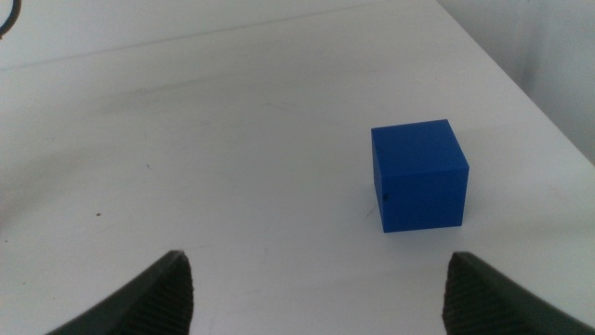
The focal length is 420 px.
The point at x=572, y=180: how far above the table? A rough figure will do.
Its height is 0 millimetres.
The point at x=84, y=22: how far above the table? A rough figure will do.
Its height is 45 millimetres.
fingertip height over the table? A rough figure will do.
I'd estimate 119 millimetres.
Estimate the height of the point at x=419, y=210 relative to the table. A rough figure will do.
It's 19 millimetres up.
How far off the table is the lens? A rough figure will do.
It's 218 millimetres up.
